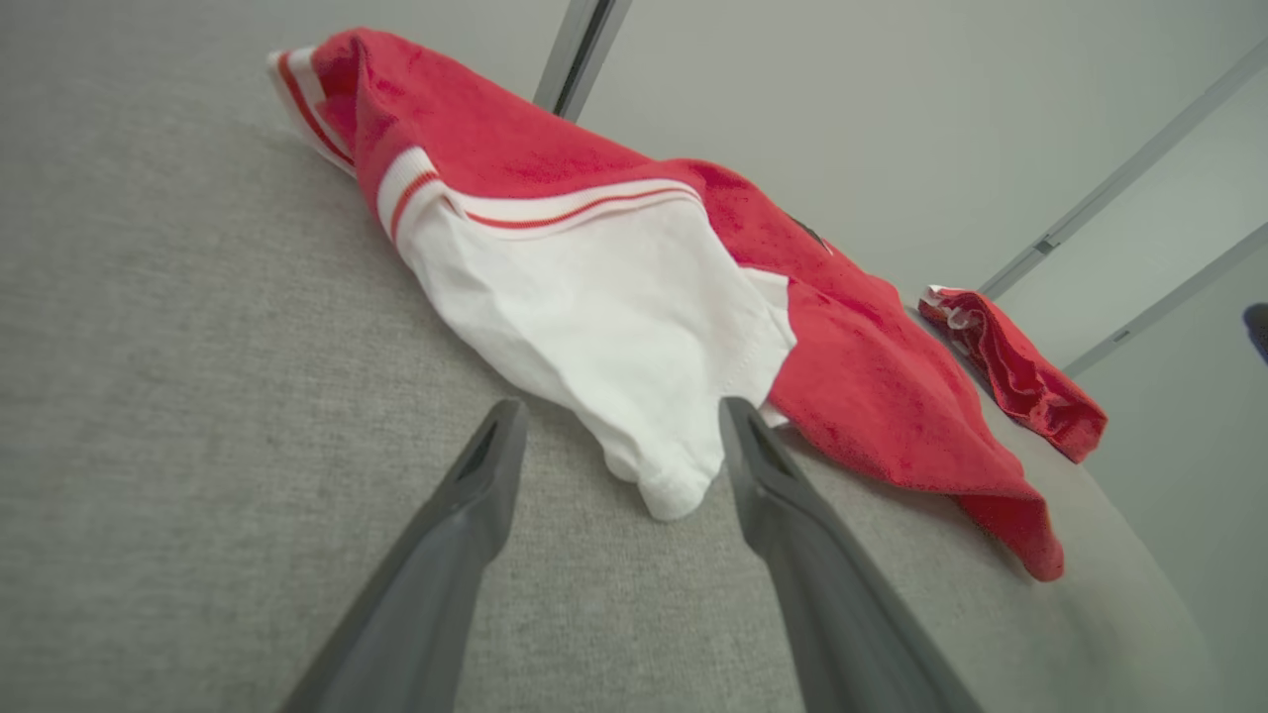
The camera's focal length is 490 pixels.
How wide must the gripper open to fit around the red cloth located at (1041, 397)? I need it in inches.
2.0 in
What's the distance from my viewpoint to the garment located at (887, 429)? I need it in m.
0.205 m
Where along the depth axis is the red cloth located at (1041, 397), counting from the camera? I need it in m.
0.395 m
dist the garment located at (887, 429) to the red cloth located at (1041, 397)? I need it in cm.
29.9 cm
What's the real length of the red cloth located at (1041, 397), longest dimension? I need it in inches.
8.0 in
